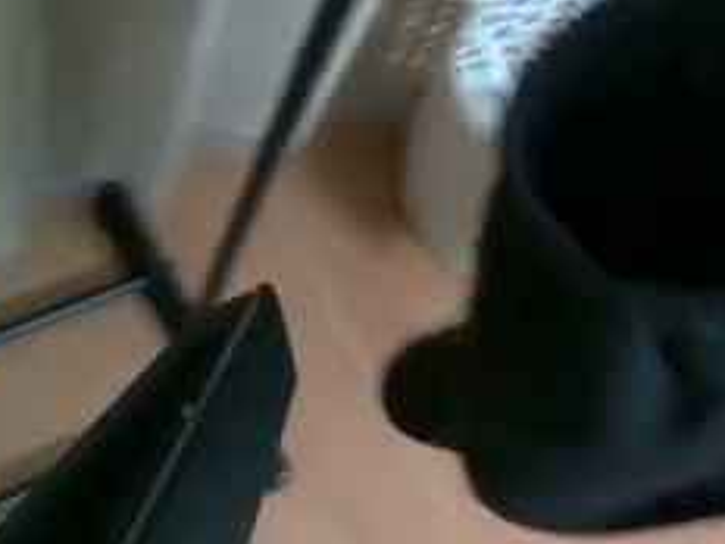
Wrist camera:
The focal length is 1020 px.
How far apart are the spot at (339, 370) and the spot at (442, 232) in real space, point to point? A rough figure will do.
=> 0.2 metres.
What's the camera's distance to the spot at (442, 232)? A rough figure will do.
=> 1.4 metres.
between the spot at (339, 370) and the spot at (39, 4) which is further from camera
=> The spot at (339, 370).
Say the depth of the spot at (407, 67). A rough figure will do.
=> 1.4 metres.
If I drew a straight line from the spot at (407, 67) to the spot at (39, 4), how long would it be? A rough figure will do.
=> 0.5 metres.
